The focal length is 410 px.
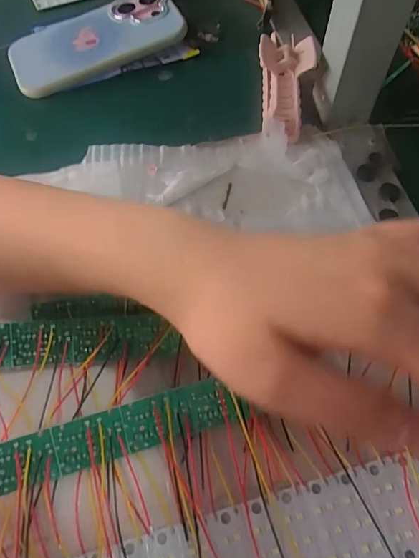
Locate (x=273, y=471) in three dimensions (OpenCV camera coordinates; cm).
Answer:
(3.4, 10.0, 22.1)

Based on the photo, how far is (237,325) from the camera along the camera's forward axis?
15.0 centimetres

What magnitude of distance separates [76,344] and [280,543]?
0.15 m

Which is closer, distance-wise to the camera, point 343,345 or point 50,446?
point 343,345

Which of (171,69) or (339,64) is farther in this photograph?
(171,69)

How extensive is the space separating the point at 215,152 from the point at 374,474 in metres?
0.25

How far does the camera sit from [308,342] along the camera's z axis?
13.9 cm

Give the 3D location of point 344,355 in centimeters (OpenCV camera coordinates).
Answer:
(4.5, 2.5, 13.6)

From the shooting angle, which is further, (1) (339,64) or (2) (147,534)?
(1) (339,64)

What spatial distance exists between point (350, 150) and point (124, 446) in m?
0.27

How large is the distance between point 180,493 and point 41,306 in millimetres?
133

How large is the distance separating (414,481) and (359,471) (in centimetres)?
2.7

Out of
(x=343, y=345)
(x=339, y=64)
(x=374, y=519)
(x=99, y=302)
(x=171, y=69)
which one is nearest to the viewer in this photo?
(x=343, y=345)

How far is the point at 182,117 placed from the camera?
45.7 cm

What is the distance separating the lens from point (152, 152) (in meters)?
0.32

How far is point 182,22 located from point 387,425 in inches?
15.18

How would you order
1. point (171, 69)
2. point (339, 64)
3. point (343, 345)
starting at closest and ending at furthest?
1. point (343, 345)
2. point (339, 64)
3. point (171, 69)

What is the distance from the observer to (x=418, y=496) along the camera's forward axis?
0.692ft

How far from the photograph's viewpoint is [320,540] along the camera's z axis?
0.677 feet

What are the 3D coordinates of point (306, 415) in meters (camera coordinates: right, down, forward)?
(0.032, 0.045, 0.139)

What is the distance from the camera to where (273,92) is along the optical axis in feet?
1.04

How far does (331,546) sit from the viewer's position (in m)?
0.20

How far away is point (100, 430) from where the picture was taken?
0.22 metres
